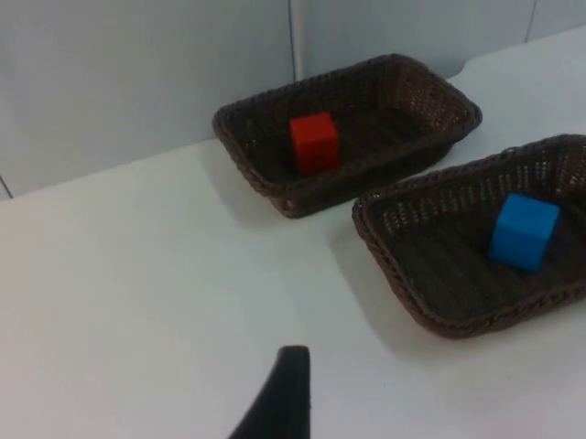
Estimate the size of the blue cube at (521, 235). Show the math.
True size ≈ 6.7 cm
Endpoints: (512, 264), (533, 200)
Size in pixels = √((533 − 512)² + (264 − 200)²) = 67 px
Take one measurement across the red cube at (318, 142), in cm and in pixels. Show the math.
True size ≈ 5.1 cm
Endpoints: (294, 148), (338, 139)
Size in pixels = √((338 − 294)² + (148 − 139)²) = 45 px
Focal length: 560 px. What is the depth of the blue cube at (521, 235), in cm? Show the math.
Distance from the camera = focal length × true size ÷ size in pixels = 560 × 6.7 ÷ 67 = 56.0 cm
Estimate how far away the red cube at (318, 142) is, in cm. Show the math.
Distance from the camera = focal length × true size ÷ size in pixels = 560 × 5.1 ÷ 45 = 63.5 cm
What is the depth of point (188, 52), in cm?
68.4
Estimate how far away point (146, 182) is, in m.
0.722
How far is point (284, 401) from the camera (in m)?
0.089
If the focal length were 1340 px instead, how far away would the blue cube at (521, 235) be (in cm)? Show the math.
Distance from the camera = focal length × true size ÷ size in pixels = 1340 × 6.7 ÷ 67 = 134.0 cm
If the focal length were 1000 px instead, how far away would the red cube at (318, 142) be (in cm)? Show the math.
Distance from the camera = focal length × true size ÷ size in pixels = 1000 × 5.1 ÷ 45 = 113.3 cm
